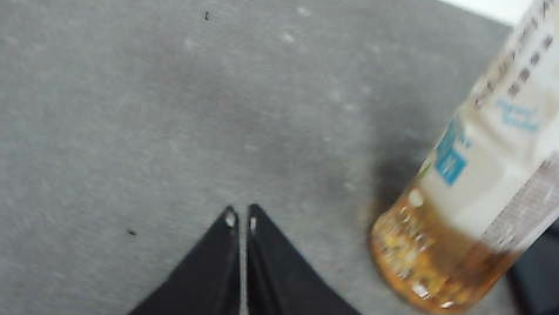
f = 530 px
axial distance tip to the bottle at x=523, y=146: 3.9 in
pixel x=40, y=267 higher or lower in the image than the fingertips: Lower
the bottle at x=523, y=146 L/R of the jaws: Right
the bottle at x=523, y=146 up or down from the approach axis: Down
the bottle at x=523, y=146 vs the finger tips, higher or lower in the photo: Higher
